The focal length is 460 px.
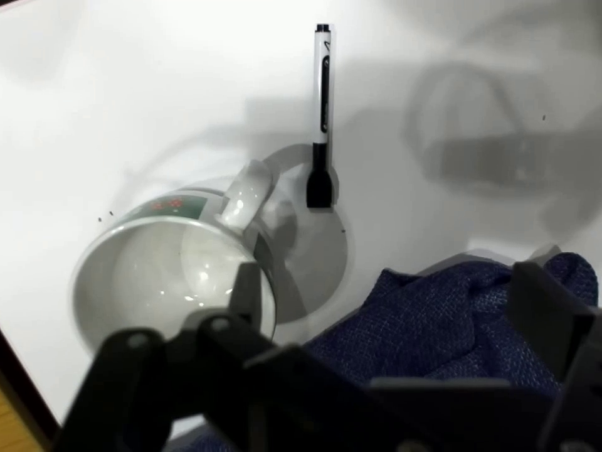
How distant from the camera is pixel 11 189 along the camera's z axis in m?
0.317

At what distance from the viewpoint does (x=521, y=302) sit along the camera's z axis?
0.151 meters

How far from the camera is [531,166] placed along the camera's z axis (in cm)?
32.9

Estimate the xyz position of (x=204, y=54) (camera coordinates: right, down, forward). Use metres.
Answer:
(-0.062, -0.110, 0.294)

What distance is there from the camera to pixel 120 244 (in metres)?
0.269

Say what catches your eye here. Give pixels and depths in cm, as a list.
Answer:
- marker pen (322,119): 30.9 cm

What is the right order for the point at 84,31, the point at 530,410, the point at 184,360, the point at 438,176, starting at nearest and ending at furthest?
the point at 530,410
the point at 184,360
the point at 84,31
the point at 438,176

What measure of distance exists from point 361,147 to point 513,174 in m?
0.112

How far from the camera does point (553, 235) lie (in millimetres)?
347

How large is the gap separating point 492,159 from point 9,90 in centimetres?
32.7

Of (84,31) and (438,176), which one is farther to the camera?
(438,176)

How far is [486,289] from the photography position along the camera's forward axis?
1.101ft

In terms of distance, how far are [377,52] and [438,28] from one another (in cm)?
4.1

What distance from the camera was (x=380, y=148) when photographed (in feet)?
1.048

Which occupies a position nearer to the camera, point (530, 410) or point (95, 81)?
point (530, 410)

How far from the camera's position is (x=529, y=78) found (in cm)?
30.8

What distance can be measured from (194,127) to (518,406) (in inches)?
10.49

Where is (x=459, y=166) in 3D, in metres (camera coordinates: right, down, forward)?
(0.112, -0.042, 0.326)
